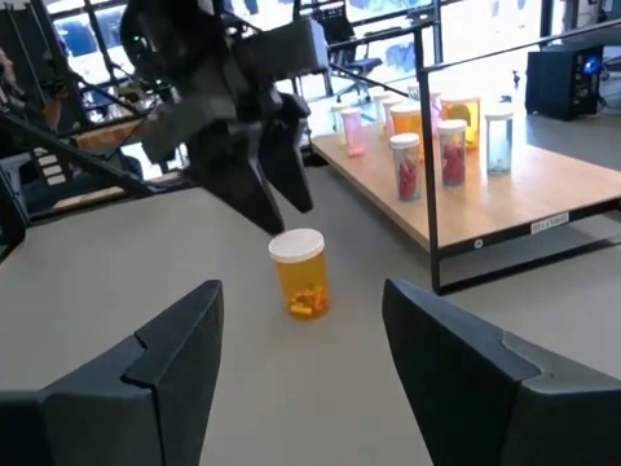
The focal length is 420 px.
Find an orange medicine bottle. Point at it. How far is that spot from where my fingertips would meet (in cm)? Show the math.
Where the fingertips would meet: pixel (309, 304), depth: about 10.9 cm
Orange medicine bottle: pixel (302, 278), depth: about 33.8 cm
Forward = object depth - fingertip depth = 33.8 - 10.9 = 22.9 cm
Right of the fingertips: about 1.6 cm
Down from the fingertips: about 1.9 cm
Distance = sqrt(forward^2 + right^2 + down^2) = sqrt(22.9^2 + 1.6^2 + 1.9^2) = 23.0 cm
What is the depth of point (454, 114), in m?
0.47
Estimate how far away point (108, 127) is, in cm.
179.5
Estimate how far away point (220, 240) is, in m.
0.52
